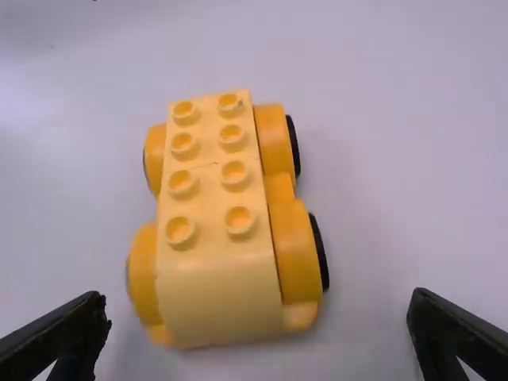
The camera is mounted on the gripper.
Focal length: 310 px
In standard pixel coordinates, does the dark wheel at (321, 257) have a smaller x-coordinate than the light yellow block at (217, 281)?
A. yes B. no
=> B
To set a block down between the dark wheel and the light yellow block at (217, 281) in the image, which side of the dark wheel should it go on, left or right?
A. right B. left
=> B
